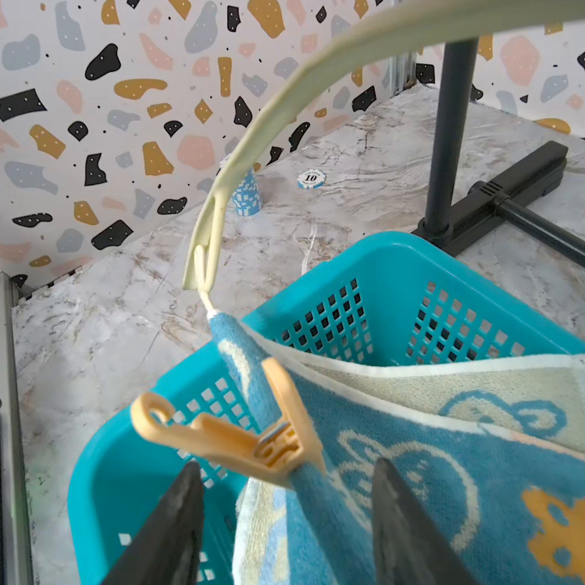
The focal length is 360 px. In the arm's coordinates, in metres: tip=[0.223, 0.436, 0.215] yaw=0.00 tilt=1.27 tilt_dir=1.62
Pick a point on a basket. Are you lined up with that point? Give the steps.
Basket: pixel (388, 253)
Going straight down, the gripper lands at: (301, 503)
Gap right in the image ≈ 0.059 m
Gap up in the image ≈ 0.168 m
Image right, in the arm's axes = (cos(yaw), sin(yaw)) = (cos(0.00), sin(0.00)) = (1.000, 0.000)
Image up, in the arm's axes = (-sin(yaw), cos(yaw)) = (0.000, 1.000)
Move = gap right × image right + gap up × image up = 0.059 × (1.000, 0.000) + 0.168 × (0.000, 1.000) = (0.059, 0.168) m
Goal = tip + move = (0.223, 0.436) + (0.059, 0.168) = (0.282, 0.604) m
Distance to move = √(0.059² + 0.168²) = 0.178 m
Lined up (within 0.02 m)? 0.178 ≥ 0.02, so no
